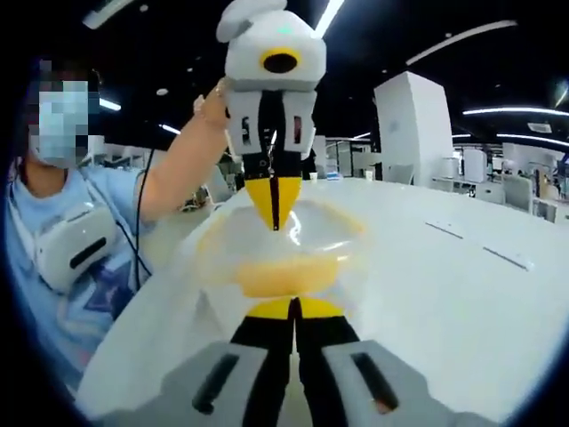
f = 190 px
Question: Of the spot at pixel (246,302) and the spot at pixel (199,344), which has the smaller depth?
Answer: spot at pixel (199,344)

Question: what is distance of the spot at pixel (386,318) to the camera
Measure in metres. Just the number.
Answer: 0.138

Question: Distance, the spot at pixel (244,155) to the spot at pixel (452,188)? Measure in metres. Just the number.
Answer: 3.464

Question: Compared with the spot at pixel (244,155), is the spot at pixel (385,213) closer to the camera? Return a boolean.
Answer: False

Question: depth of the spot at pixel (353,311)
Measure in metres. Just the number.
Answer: 0.155

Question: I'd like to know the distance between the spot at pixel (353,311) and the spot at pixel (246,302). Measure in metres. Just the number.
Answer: 0.110

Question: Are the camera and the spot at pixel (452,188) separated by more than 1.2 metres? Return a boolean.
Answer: True

